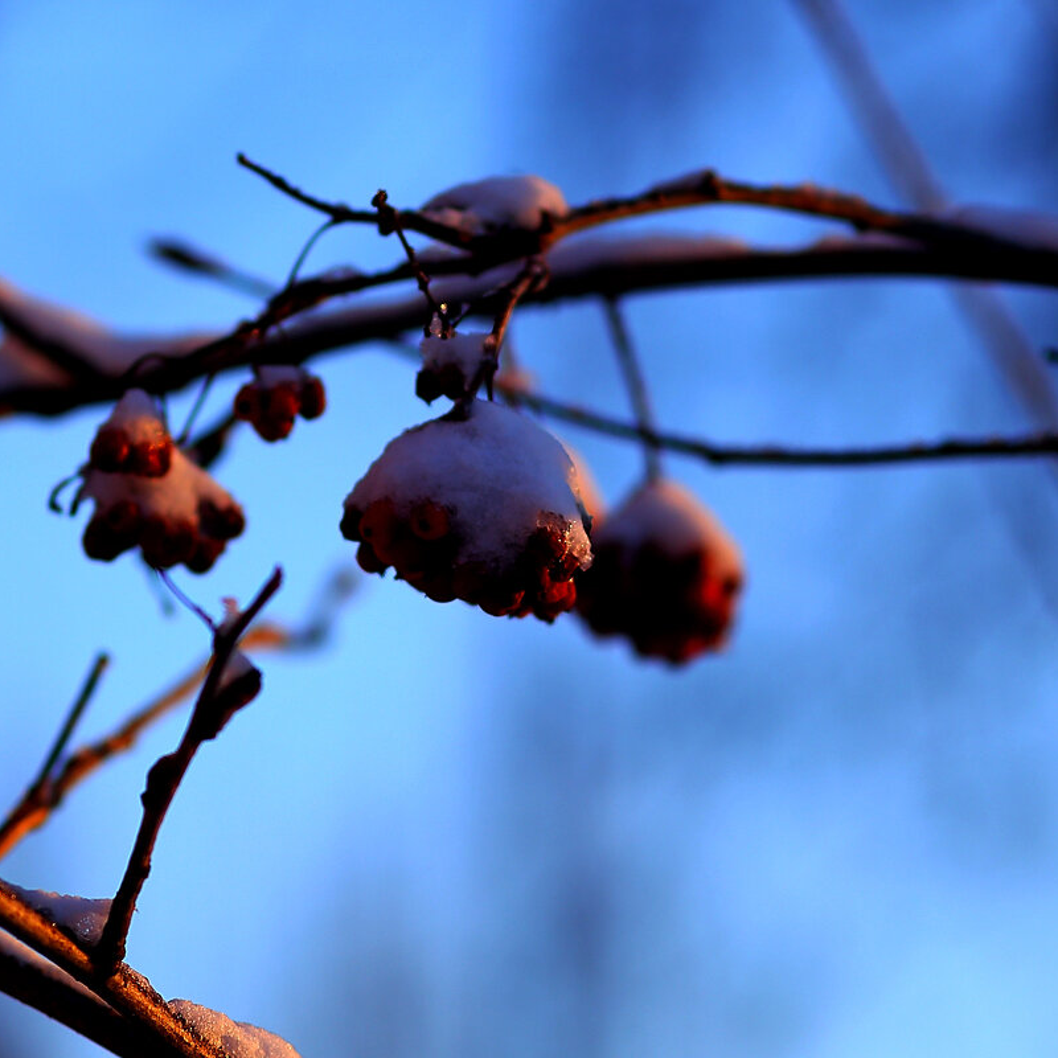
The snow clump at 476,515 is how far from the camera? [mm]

In this image, the depth of the snow clump at 476,515 is roughly 392 millimetres.

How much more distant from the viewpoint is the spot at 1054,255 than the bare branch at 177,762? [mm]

The additional distance from the camera to the spot at 1054,255, beyond the bare branch at 177,762, is 149 millimetres.

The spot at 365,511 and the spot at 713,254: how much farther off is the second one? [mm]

The additional distance from the camera to the spot at 713,254, beyond the spot at 365,511, is 134 millimetres.

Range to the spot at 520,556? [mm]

The camera depth at the spot at 520,556 is 393 millimetres.

